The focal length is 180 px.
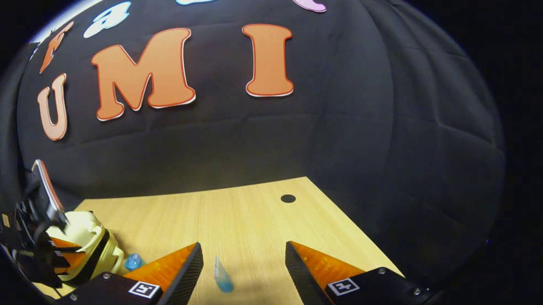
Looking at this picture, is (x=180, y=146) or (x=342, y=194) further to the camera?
(x=342, y=194)

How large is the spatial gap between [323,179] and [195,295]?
68.8 centimetres

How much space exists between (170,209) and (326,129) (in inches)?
25.58

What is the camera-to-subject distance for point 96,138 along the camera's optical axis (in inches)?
15.68

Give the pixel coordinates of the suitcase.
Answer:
[88, 245]

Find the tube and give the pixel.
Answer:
[222, 275]

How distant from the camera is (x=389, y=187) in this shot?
62.7 cm

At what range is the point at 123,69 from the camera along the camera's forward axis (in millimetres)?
346

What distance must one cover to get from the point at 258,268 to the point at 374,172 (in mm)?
648

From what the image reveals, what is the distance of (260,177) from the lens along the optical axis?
0.67 metres

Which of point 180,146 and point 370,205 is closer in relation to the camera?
point 180,146

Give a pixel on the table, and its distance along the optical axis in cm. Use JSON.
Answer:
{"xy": [244, 212], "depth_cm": 51.5}

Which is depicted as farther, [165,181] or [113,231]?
[165,181]

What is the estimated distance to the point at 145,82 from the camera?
0.39m

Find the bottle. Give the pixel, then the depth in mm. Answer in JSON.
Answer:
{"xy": [133, 262], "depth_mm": 172}

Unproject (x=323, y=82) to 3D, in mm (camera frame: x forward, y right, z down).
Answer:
(577, 193, -284)

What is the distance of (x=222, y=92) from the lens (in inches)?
19.38

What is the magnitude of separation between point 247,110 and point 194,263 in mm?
505

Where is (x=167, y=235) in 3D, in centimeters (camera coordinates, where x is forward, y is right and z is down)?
(38.5, -28.4, 26.3)

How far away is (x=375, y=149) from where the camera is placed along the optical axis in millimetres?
686

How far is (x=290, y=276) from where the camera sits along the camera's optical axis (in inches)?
11.32
